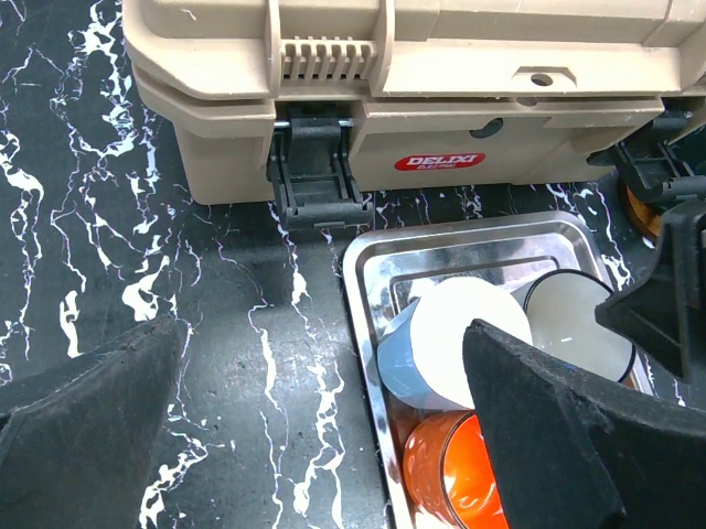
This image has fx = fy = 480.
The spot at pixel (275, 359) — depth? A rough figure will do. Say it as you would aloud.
Three hundred seventy-five millimetres.
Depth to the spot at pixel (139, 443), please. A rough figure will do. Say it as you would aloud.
One hundred ten millimetres.
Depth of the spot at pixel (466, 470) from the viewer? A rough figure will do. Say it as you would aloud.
Three hundred thirty-one millimetres.
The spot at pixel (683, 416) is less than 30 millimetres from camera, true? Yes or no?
No.
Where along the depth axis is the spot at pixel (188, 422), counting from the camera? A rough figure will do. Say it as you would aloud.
Three hundred forty-four millimetres.
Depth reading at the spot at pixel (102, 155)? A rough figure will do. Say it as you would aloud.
Three hundred ninety-three millimetres.
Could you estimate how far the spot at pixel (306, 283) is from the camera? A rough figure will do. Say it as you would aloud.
Four hundred one millimetres.
